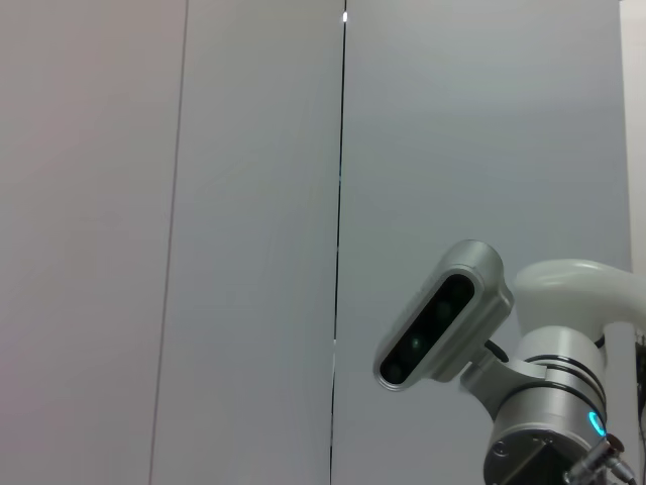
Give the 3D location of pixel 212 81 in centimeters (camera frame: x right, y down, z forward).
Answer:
(-10.7, -16.9, 63.7)

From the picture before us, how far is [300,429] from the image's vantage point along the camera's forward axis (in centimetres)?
82.2

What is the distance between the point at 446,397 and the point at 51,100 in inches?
24.68

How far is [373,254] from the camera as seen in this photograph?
0.90 metres

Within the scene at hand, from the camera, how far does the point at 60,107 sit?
453 mm

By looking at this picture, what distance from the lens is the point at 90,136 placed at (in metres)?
0.48

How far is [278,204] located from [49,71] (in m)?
0.36

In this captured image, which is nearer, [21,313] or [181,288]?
[21,313]

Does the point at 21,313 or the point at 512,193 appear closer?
the point at 21,313

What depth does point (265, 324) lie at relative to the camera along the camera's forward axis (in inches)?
28.98

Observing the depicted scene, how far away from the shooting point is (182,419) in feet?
1.91

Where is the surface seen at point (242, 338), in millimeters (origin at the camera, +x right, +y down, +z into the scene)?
(-82, 105, 686)

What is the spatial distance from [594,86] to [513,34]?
130 millimetres

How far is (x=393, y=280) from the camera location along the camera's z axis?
88.8cm

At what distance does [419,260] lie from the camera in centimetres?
87.6

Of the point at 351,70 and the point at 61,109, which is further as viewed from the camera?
the point at 351,70

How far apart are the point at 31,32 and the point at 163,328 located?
0.26 meters

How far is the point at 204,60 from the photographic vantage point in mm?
625

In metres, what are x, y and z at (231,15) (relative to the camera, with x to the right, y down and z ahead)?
(-0.092, -0.249, 0.672)

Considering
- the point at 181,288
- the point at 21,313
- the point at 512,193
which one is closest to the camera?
the point at 21,313

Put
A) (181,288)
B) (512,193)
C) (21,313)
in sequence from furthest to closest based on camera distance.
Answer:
1. (512,193)
2. (181,288)
3. (21,313)

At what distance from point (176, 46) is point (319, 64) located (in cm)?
33.3

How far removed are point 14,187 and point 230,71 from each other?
0.31 metres
